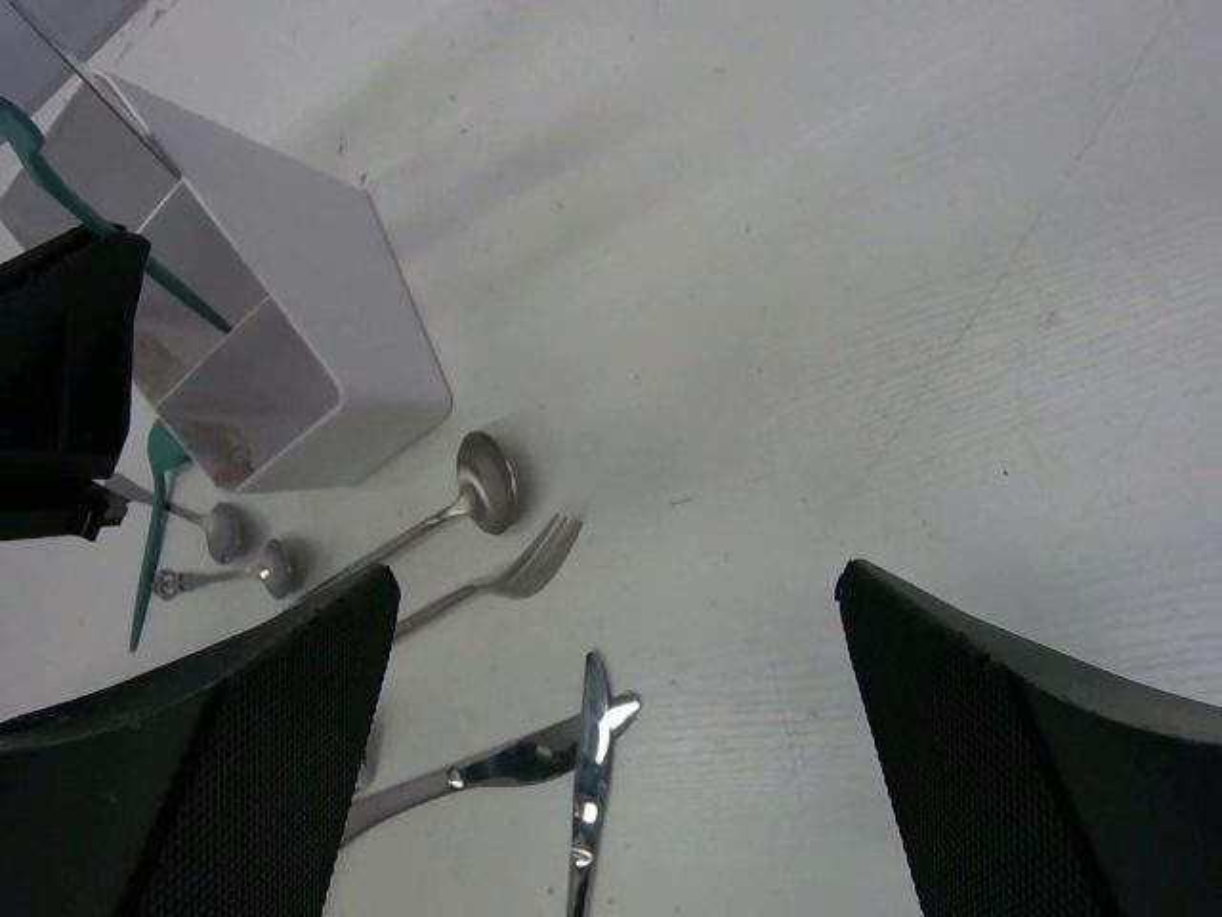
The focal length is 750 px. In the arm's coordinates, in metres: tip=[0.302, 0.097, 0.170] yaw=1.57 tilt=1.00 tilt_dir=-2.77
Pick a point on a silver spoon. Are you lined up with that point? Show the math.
Silver spoon: at (273, 564)
Spot straight below the gripper: (829, 524)
Gap right in the image: about -0.304 m
Gap up in the image: about -0.028 m
Image right, in the arm's axes = (cos(yaw), sin(yaw)) = (cos(1.57), sin(1.57)) = (0.001, 1.000)
Image up, in the arm's axes = (-sin(yaw), cos(yaw)) = (-1.000, 0.001)
Move = gap right * image right + gap up * image up = -0.304 * (0.001, 1.000) + (-0.028) * (-1.000, 0.001) = (0.028, -0.304) m
Target = tip + move = (0.302, 0.097) + (0.028, -0.304) = (0.330, -0.207) m
Distance to move = sqrt(0.028^2 + (-0.304)^2) = 0.305 m
Lined up (within 0.02 m)? 0.305 >= 0.02, so no
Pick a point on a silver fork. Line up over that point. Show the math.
Silver fork: at (541, 562)
Spot straight below the gripper: (829, 524)
Gap right in the image: about -0.132 m
Gap up in the image: about -0.020 m
Image right, in the arm's axes = (cos(yaw), sin(yaw)) = (cos(1.57), sin(1.57)) = (0.001, 1.000)
Image up, in the arm's axes = (-sin(yaw), cos(yaw)) = (-1.000, 0.001)
Move = gap right * image right + gap up * image up = -0.132 * (0.001, 1.000) + (-0.020) * (-1.000, 0.001) = (0.020, -0.132) m
Target = tip + move = (0.302, 0.097) + (0.020, -0.132) = (0.322, -0.035) m
Distance to move = sqrt(0.020^2 + (-0.132)^2) = 0.134 m
Lined up already (within 0.02 m)? 0.134 >= 0.02, so no
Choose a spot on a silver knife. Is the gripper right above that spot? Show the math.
Silver knife: at (604, 721)
Spot straight below the gripper: (829, 524)
Gap right in the image: about -0.099 m
Gap up in the image: about -0.089 m
Image right, in the arm's axes = (cos(yaw), sin(yaw)) = (cos(1.57), sin(1.57)) = (0.001, 1.000)
Image up, in the arm's axes = (-sin(yaw), cos(yaw)) = (-1.000, 0.001)
Move = gap right * image right + gap up * image up = -0.099 * (0.001, 1.000) + (-0.089) * (-1.000, 0.001) = (0.089, -0.099) m
Target = tip + move = (0.302, 0.097) + (0.089, -0.099) = (0.391, -0.002) m
Distance to move = sqrt(0.089^2 + (-0.099)^2) = 0.133 m
Lined up (within 0.02 m)? 0.133 >= 0.02, so no
